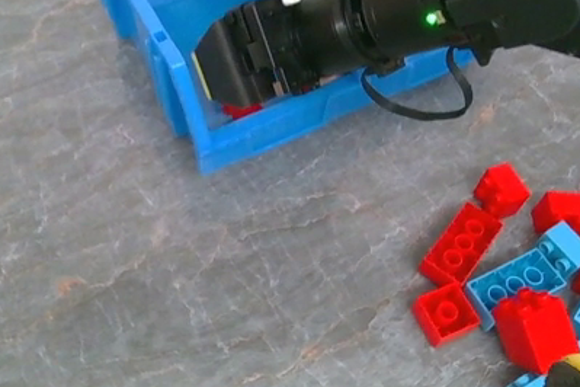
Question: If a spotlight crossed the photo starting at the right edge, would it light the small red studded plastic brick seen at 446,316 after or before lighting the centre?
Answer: Before

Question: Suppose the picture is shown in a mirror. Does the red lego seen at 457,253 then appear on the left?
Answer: Yes

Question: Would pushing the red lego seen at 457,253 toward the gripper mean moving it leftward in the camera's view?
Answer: Yes

